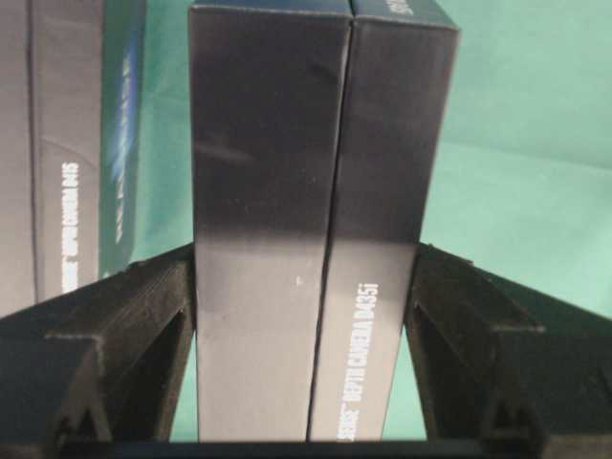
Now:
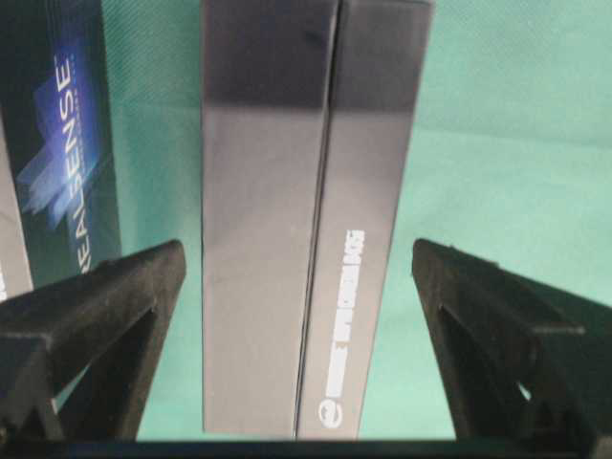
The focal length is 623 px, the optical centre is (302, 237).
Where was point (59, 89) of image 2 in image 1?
[123, 75]
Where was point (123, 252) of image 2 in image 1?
[136, 227]
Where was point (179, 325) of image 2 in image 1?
hidden
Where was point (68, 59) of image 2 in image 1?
[129, 53]
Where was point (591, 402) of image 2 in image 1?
on the gripper
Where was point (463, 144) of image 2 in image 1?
hidden
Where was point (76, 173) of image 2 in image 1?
[124, 145]
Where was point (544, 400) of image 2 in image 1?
on the gripper
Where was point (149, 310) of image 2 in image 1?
on the gripper
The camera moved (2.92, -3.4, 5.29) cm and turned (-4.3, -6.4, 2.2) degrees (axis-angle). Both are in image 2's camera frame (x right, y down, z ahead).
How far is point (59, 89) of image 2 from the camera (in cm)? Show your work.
Match in image 1: (123, 75)
Lens distortion: small
With the camera's turn undone = (123, 75) rotated by (4.3, 6.4, -2.2) degrees = (186, 35)
Shift in x = 186 - 59 = 127 px
Pixels from centre = 186 - 302 = -116 px
Depth = (focal length * move right - pixels from centre * move ahead) / shift = (623 * 2.92 - (-116) * 5.29) / 127 = (1819.16 - (-613.64)) / 127 = 2432.8 / 127 = 19.2 cm
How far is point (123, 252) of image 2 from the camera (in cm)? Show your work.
Match in image 1: (136, 227)
Lens distortion: small
With the camera's turn undone = (136, 227) rotated by (4.3, 6.4, -2.2) degrees = (207, 186)
Shift in x = 207 - 123 = 84 px
Pixels from centre = 207 - 302 = -95 px
Depth = (focal length * move right - pixels from centre * move ahead) / shift = (623 * 2.92 - (-95) * 5.29) / 84 = (1819.16 - (-502.55)) / 84 = 2321.71 / 84 = 27.6 cm
